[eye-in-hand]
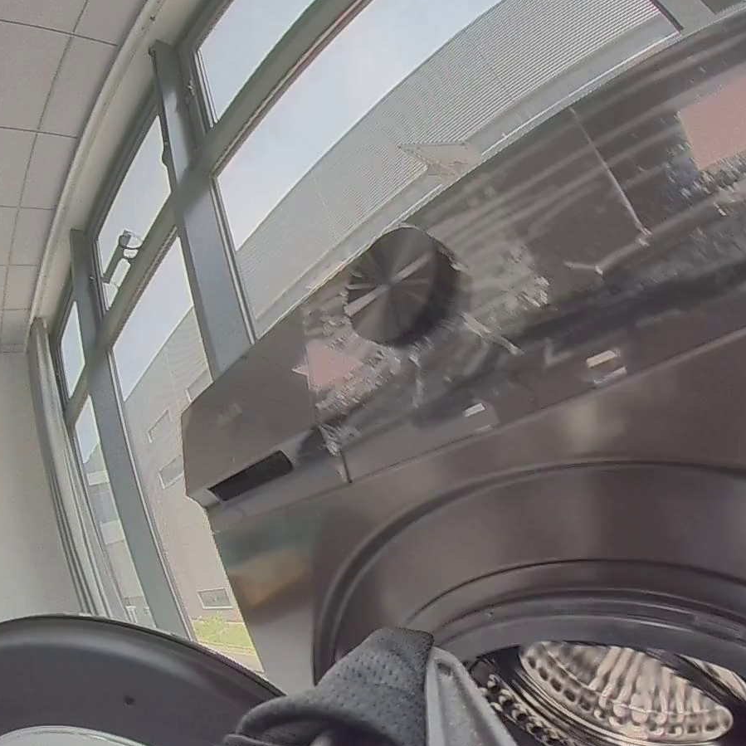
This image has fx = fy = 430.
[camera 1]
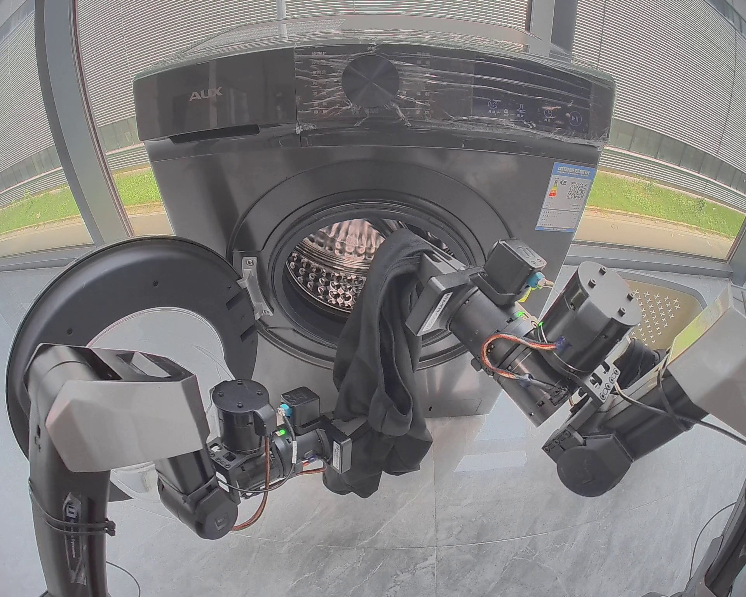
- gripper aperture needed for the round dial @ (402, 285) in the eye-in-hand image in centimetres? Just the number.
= 6.1
